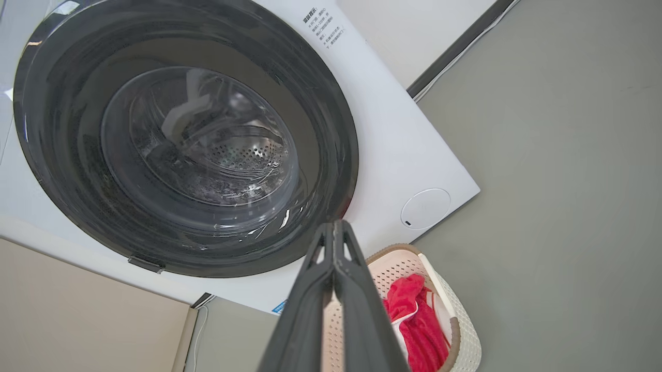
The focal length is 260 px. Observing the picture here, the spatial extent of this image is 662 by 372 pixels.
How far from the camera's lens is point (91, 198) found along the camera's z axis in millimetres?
414

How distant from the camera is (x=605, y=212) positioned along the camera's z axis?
404 millimetres

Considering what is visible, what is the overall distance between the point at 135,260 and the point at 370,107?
0.521 meters

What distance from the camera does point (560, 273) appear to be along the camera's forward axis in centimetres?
41.0

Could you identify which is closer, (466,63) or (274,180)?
(274,180)

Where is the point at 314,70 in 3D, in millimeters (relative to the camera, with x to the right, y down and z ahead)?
(-24, -191, 357)

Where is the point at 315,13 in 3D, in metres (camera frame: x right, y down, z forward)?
(-0.022, -0.256, 0.332)

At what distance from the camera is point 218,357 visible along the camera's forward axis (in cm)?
116.8

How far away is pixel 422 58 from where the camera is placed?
1004 mm

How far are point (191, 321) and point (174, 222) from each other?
4.696 ft

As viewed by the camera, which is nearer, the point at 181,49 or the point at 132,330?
the point at 181,49

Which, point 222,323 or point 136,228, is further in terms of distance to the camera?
point 222,323

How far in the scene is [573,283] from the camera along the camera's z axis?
1.279 ft

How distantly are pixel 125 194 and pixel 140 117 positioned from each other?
0.141 metres

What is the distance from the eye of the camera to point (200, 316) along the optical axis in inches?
62.89

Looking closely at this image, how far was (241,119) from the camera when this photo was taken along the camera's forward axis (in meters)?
0.439

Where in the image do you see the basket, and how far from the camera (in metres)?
(461,335), 0.323 metres

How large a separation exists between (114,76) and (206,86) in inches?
4.58
